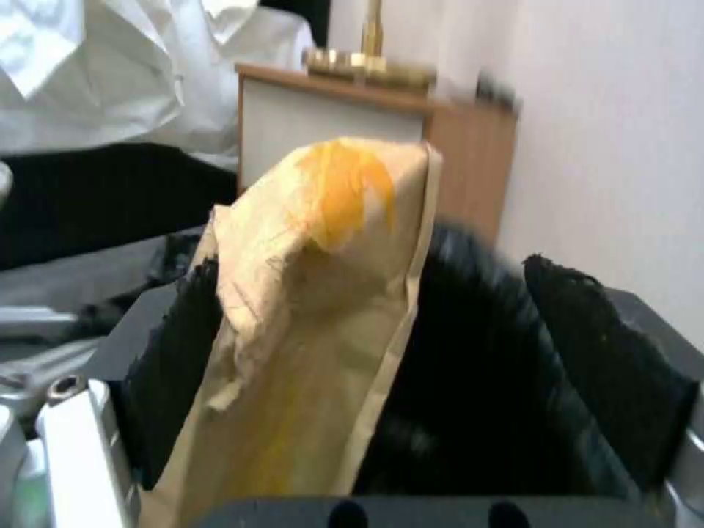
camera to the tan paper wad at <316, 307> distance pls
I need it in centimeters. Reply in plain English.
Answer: The distance from the camera to the tan paper wad at <316, 307> is 12.6 cm.
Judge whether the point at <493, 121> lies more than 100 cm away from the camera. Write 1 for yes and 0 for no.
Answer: 0
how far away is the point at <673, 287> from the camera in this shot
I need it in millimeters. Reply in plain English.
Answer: Measured from the camera, the point at <673, 287> is 549 mm away.
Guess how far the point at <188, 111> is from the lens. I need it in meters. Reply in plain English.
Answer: Relative to the camera, the point at <188, 111> sits at a depth of 0.655 m.
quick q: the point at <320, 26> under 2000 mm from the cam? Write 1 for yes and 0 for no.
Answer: 1
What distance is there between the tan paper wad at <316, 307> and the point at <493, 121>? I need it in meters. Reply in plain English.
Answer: distance from the tan paper wad at <316, 307> to the point at <493, 121> is roughly 0.521 m
